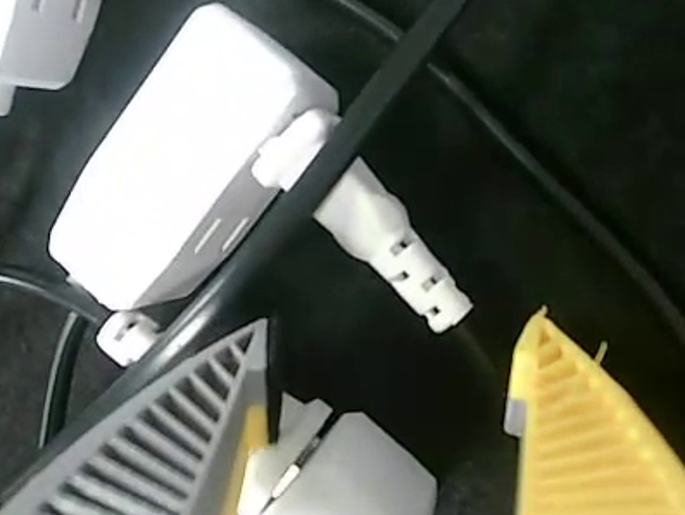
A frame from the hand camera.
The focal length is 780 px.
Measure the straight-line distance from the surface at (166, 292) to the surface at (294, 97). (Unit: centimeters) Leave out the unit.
4
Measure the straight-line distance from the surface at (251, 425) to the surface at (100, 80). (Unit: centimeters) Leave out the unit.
8
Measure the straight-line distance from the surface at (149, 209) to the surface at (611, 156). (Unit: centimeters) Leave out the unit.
7
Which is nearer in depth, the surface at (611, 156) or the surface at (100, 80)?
surface at (611, 156)
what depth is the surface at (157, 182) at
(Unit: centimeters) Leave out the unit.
12
